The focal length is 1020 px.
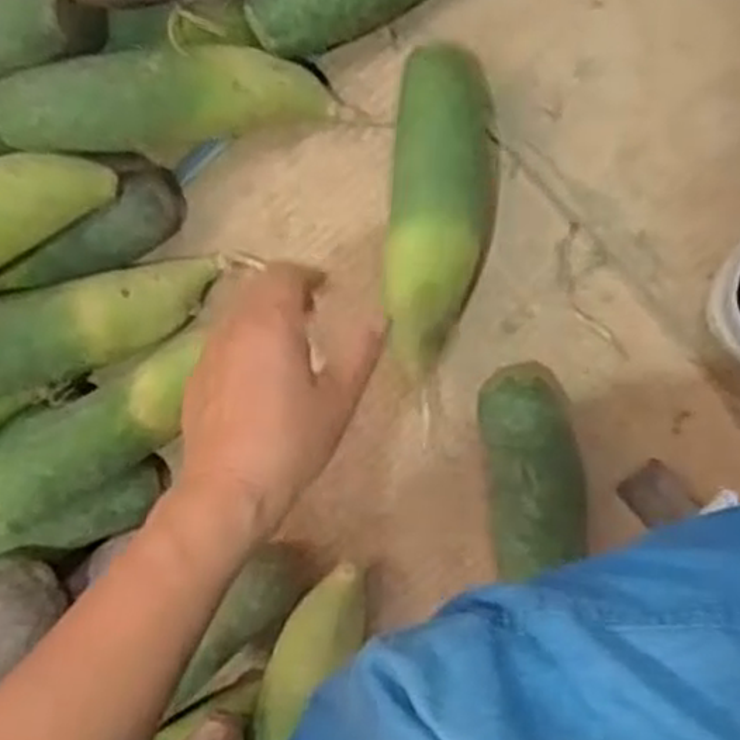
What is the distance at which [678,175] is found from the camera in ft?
1.975

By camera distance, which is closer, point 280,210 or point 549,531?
point 549,531

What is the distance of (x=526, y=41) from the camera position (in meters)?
0.615

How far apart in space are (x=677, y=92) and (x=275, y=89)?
0.795 ft

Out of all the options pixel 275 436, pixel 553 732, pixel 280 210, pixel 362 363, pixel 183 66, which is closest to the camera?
pixel 553 732

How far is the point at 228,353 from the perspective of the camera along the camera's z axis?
1.457 ft

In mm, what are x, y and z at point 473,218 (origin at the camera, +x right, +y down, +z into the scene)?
(60, -88, 589)

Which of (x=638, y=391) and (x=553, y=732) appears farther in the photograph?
(x=638, y=391)

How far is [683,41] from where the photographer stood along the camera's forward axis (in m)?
0.595

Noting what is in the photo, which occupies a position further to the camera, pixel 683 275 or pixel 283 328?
pixel 683 275

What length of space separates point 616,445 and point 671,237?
0.133m

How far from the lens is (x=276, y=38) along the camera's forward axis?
0.598 m

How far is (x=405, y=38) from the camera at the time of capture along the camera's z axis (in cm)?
63.1

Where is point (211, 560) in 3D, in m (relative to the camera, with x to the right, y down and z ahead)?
(-0.059, 0.071, 0.387)

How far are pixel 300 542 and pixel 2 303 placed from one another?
237mm

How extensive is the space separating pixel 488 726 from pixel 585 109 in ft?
1.411

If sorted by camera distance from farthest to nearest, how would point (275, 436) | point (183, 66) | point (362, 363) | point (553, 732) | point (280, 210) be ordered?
point (280, 210) → point (183, 66) → point (362, 363) → point (275, 436) → point (553, 732)

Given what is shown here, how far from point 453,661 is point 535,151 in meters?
0.391

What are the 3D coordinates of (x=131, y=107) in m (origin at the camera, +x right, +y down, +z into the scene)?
(-0.138, -0.152, 0.588)

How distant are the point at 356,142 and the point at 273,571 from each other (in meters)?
0.275

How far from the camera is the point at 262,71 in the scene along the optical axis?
603 mm

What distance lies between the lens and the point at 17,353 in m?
0.602

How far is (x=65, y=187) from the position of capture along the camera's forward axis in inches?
23.44
